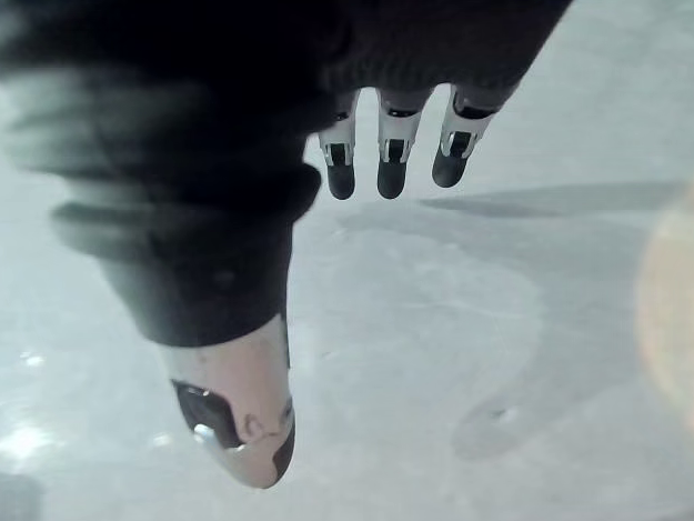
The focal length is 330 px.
Query: What's the spatial distance between point (271, 381) and point (221, 170) (cm)? Reply in plain English.
Result: About 5.5 cm.
Query: How much distance separates the camera from point (130, 179) (cm)? Reply in plain English.
Result: The camera is 4.5 cm from point (130, 179).
Query: Relative to the camera, is point (247, 366) nearer than point (221, 170)? Answer yes or no.
Result: No
